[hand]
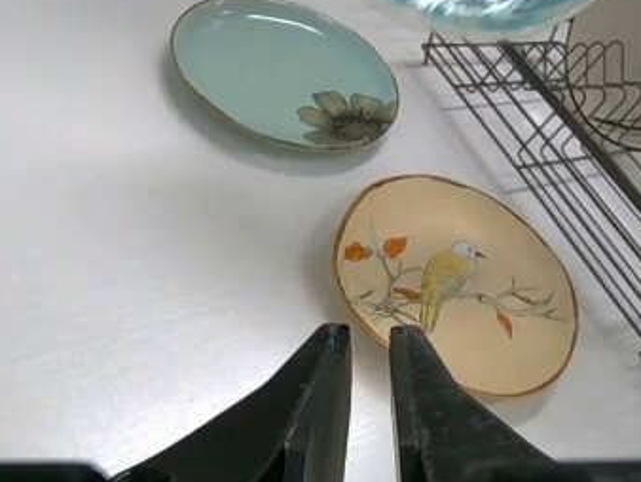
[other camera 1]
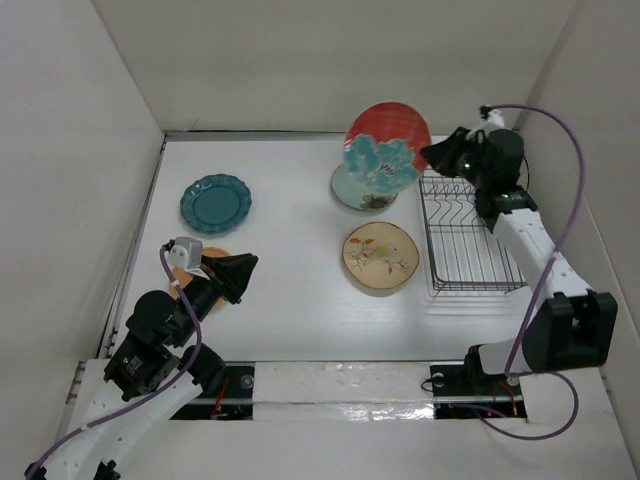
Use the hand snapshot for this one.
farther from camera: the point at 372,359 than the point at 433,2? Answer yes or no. Yes.
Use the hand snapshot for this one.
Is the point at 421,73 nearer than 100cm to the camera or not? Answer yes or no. Yes.
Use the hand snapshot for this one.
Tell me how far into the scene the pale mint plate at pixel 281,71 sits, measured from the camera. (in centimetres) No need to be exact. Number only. 65
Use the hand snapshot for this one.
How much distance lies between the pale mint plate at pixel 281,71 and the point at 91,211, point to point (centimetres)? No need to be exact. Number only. 23
